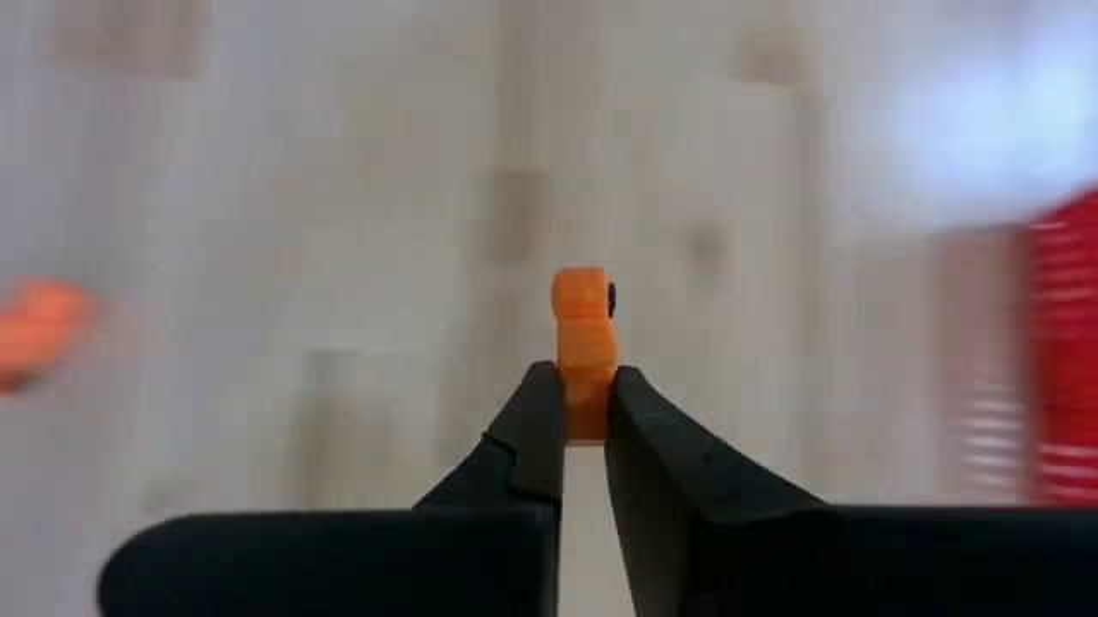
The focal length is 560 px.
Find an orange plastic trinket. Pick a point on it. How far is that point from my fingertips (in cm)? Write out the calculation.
Where the fingertips would meet: at (599, 400), depth ≈ 10.9 cm
Orange plastic trinket: at (584, 335), depth ≈ 10.5 cm
Ahead = object depth − fingertip depth = 10.5 − 10.9 = -0.4 cm
Right of the fingertips ≈ -0.3 cm
Down from the fingertips ≈ -1.3 cm
Straight-line distance = √(ahead² + right² + down²) = √((-0.4)² + (-0.3)² + (-1.3)²) = 1.4 cm
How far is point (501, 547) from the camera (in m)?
0.035
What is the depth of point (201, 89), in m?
0.173
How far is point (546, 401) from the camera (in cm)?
8.8
